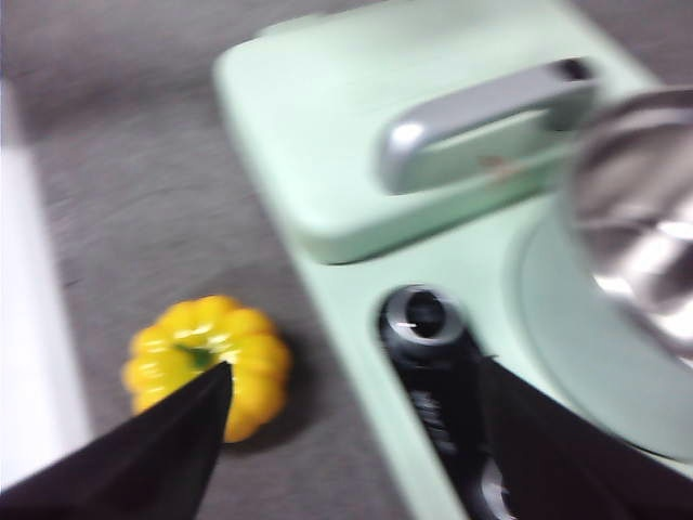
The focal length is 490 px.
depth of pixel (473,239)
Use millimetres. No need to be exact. 287
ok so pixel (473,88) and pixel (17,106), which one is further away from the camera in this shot pixel (17,106)
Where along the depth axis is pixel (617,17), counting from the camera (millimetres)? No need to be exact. 494
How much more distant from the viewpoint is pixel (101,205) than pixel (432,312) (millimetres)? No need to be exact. 116
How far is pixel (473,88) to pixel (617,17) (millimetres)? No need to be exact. 354
